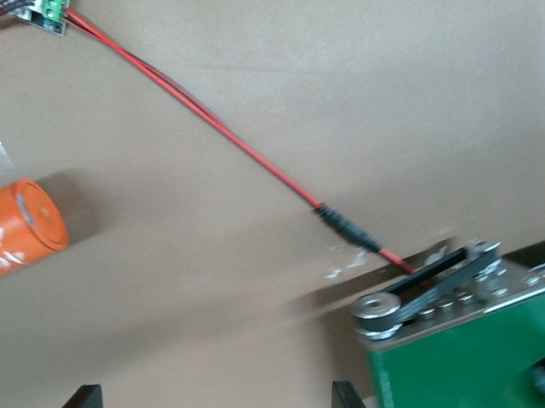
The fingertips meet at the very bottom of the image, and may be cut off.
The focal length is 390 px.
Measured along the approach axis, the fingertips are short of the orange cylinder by 1.8 in.
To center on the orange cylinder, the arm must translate left.
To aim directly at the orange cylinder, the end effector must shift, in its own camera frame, up.
